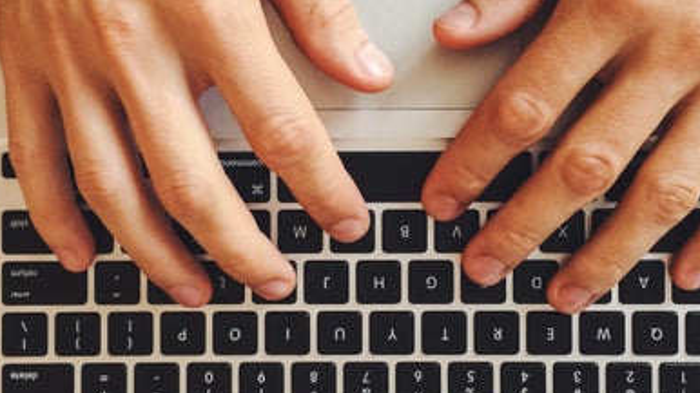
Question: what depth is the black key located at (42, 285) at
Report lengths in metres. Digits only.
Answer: 0.483

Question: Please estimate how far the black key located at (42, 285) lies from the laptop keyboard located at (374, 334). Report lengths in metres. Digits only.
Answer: 0.121

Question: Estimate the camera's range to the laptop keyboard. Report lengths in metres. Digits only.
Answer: 0.481

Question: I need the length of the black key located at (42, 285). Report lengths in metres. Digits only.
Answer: 0.031

